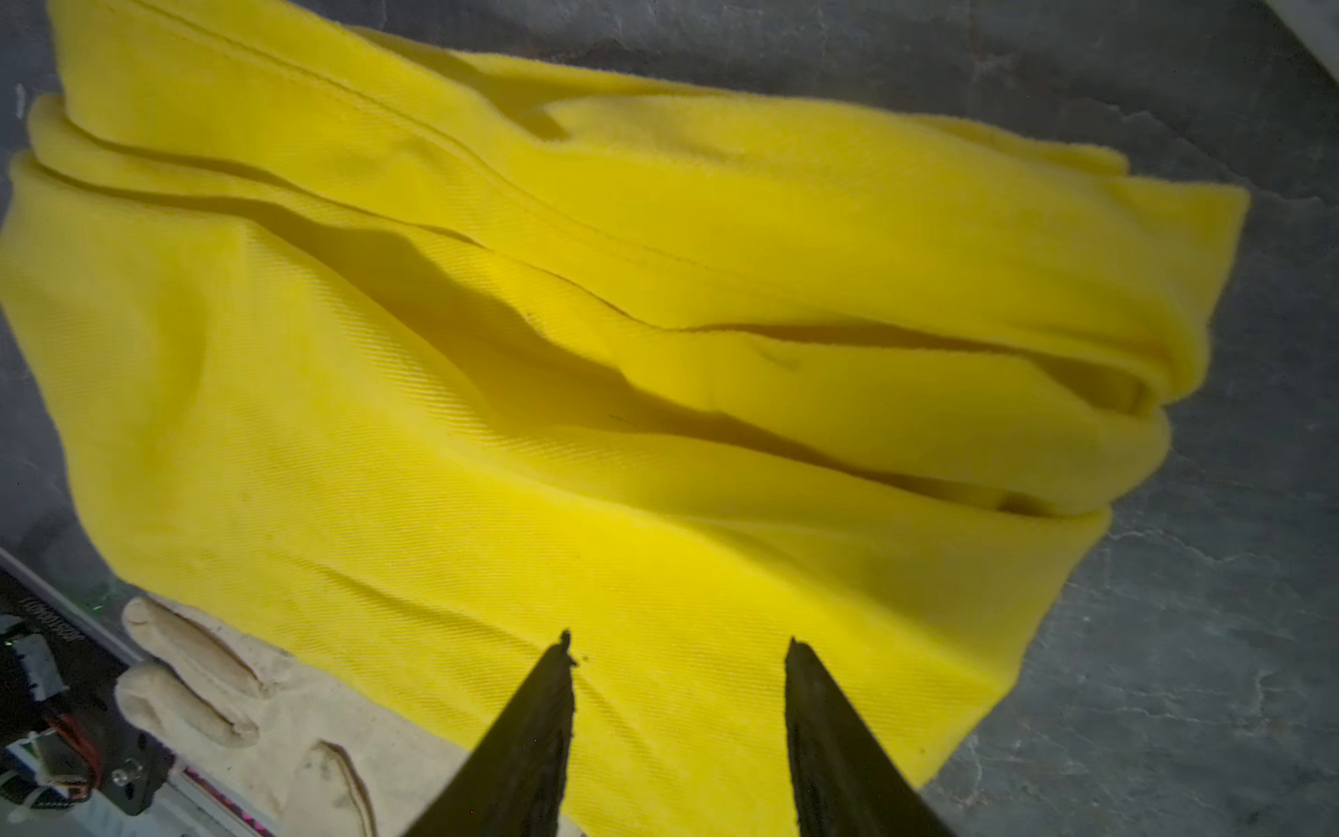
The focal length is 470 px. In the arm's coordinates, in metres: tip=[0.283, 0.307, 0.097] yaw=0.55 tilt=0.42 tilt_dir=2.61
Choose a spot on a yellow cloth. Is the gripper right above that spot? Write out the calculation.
Yellow cloth: pixel (611, 312)
Where the gripper would land: (705, 571)
Gap right in the image ≈ -0.032 m
Gap up in the image ≈ 0.075 m
Image right, in the arm's axes = (cos(yaw), sin(yaw)) = (cos(0.55), sin(0.55)) = (0.853, 0.523)
Image up, in the arm's axes = (-sin(yaw), cos(yaw)) = (-0.523, 0.853)
Move = gap right · image right + gap up · image up = -0.032 · (0.853, 0.523) + 0.075 · (-0.523, 0.853) = (-0.067, 0.047) m
Goal = tip + move = (0.283, 0.307) + (-0.067, 0.047) = (0.216, 0.354) m
Length of the move = √((-0.067)² + 0.047²) = 0.082 m
Lined up (within 0.02 m)? 0.082 ≥ 0.02, so no
